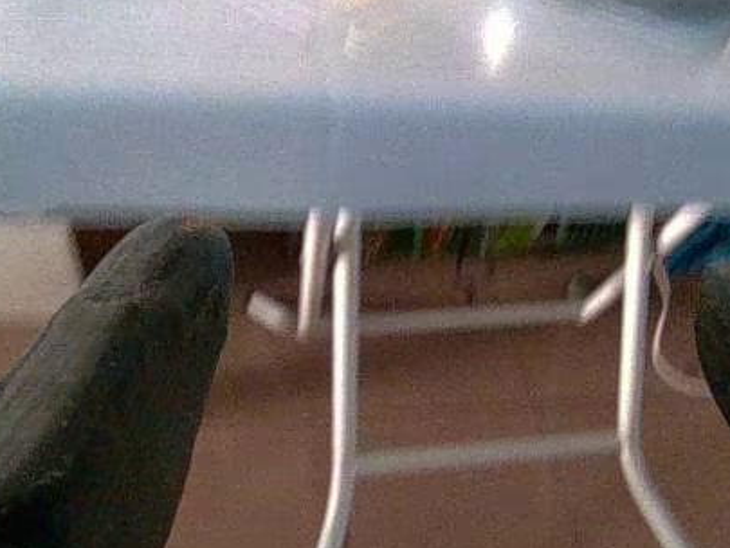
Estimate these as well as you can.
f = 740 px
The distance from the camera to pixel x=152, y=242 comes out to 90 mm.
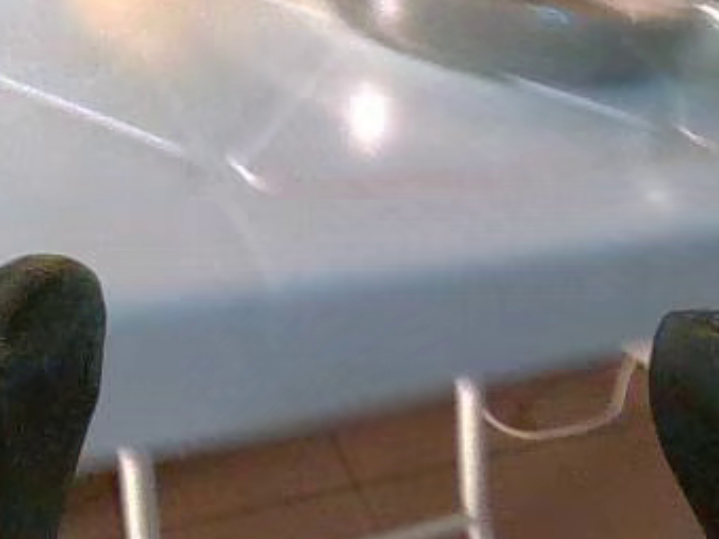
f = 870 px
The distance from the camera to pixel x=85, y=98 comes out to 216 mm.
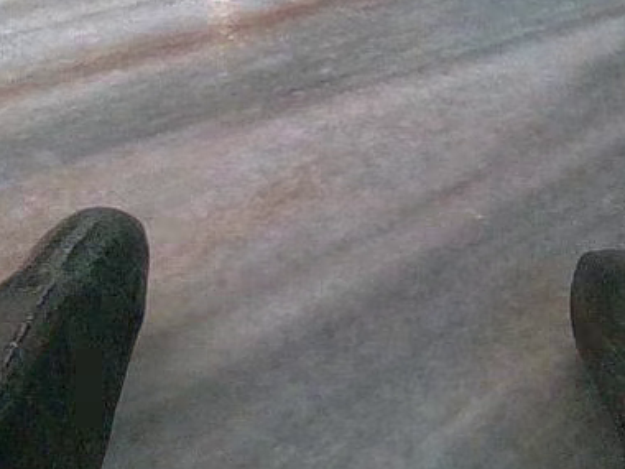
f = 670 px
The distance from the camera to pixel x=448, y=60 comes out to 143 mm.
